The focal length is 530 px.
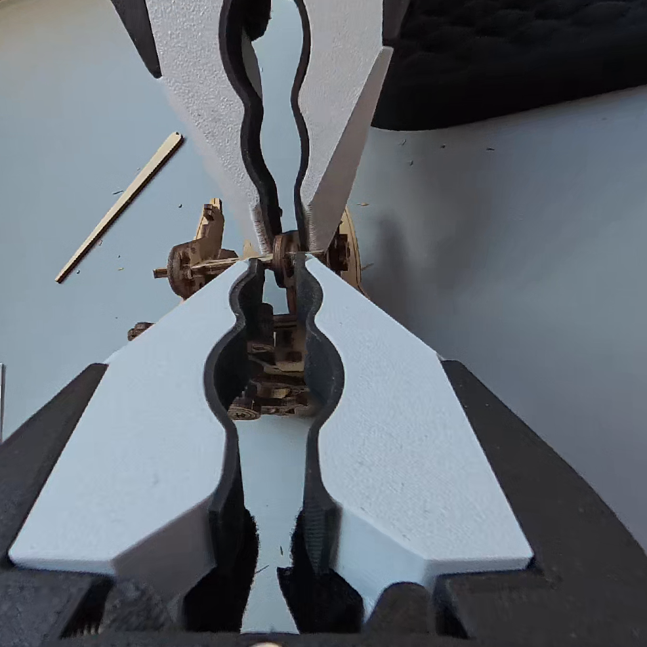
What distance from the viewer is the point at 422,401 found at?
89 millimetres

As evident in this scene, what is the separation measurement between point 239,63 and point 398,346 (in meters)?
0.09

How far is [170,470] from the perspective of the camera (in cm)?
7.5

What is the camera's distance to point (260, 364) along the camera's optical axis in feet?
0.54

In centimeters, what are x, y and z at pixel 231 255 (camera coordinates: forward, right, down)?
(17.2, -3.1, -2.3)

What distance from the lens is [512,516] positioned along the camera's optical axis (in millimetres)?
72

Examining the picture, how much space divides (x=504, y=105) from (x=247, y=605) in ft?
0.70

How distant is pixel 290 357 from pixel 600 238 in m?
0.12

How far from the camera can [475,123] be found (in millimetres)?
226

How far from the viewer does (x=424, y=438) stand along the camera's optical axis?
8.2 cm

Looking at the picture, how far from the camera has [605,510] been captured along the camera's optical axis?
73mm

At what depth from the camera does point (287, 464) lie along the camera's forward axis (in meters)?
0.20

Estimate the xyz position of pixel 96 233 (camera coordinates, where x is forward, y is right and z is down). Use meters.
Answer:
(0.275, -0.123, -0.049)

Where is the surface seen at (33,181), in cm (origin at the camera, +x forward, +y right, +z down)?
(31.7, -18.3, -9.0)

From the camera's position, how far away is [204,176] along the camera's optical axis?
268mm
